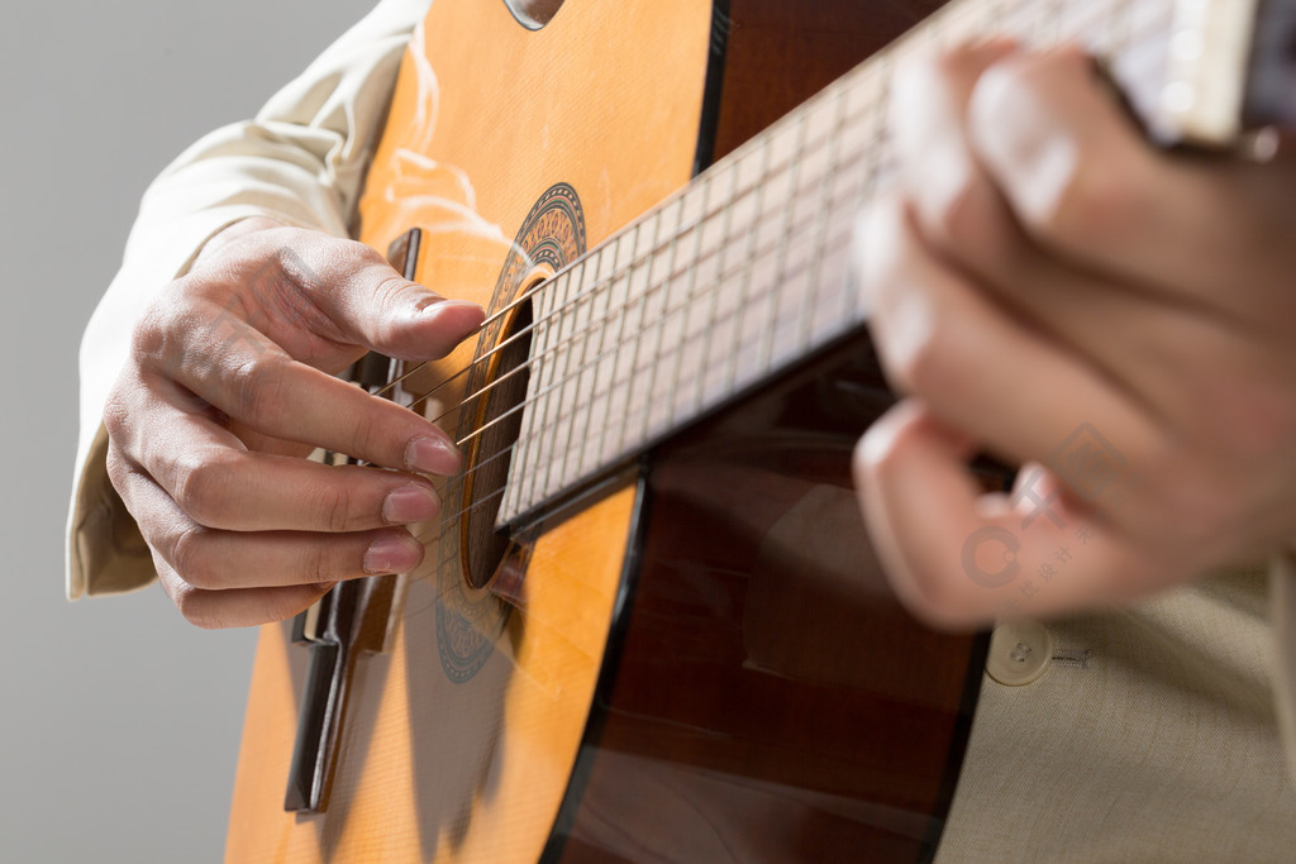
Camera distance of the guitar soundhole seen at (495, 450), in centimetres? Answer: about 43.1 centimetres
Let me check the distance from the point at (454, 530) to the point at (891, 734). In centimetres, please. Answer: about 14.8 centimetres
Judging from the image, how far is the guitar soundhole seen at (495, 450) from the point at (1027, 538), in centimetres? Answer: about 20.3 centimetres
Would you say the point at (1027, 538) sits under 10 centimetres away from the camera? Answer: no
